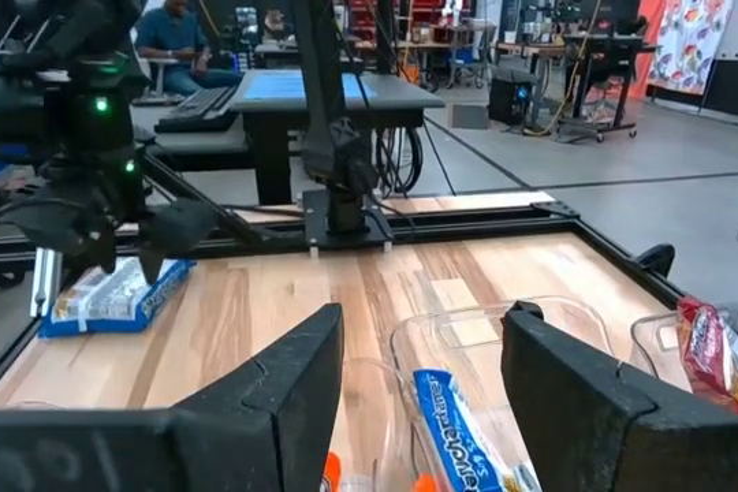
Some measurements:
the packet @ <727, 375> sideways distance from gripper = Right: 18.2 cm.
fingertips to the packet @ <727, 375> along approach axis = 10.7 cm.
